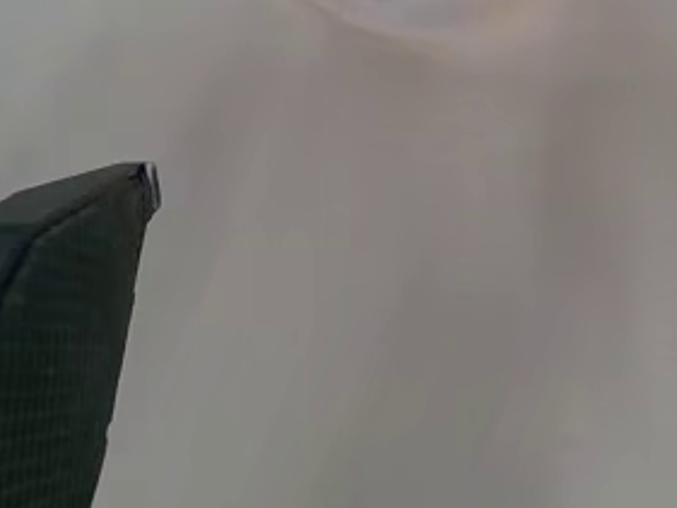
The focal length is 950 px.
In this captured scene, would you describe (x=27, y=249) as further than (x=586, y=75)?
No

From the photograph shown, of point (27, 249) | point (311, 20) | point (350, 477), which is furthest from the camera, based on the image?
point (311, 20)

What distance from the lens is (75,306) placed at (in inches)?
3.27

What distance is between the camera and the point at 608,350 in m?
0.20

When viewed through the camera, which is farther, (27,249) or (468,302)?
(468,302)

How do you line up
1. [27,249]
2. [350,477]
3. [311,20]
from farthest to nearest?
[311,20], [350,477], [27,249]

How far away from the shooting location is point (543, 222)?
21.5 cm

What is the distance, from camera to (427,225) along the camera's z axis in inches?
8.47

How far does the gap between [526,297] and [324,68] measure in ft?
0.28

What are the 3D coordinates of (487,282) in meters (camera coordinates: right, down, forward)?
(0.032, 0.006, 0.206)

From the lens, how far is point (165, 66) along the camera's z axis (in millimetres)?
246

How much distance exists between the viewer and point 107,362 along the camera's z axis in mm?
91

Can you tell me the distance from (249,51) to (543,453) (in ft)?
0.42

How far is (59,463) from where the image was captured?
8.0cm

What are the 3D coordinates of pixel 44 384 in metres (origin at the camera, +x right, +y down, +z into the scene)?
(-0.022, 0.010, 0.077)

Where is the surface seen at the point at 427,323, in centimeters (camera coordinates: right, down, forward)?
(1.9, 1.4, 20.0)

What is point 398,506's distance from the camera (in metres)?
0.18

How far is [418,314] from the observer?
0.20m

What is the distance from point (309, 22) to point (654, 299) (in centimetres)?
11.9

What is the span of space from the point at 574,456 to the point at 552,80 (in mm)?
105
